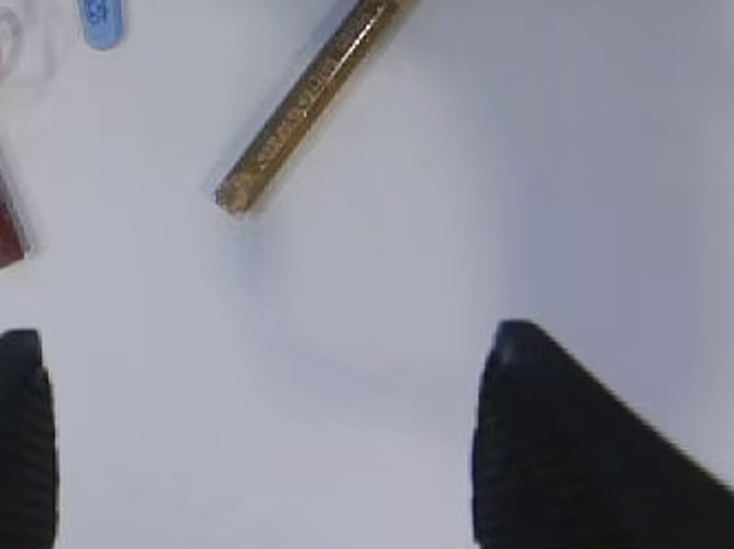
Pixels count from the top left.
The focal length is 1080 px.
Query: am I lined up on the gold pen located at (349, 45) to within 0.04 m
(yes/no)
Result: No.
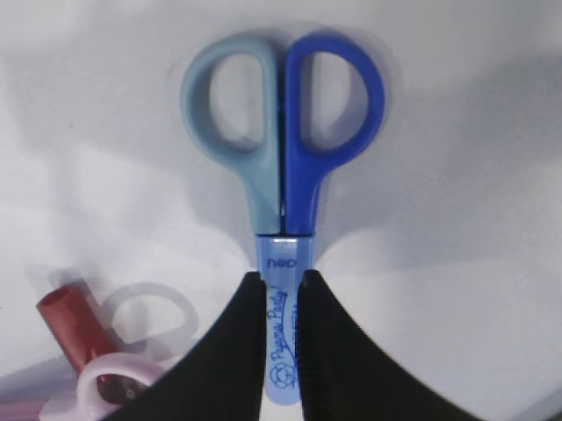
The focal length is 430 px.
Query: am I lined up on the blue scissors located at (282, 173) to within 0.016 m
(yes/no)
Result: No.
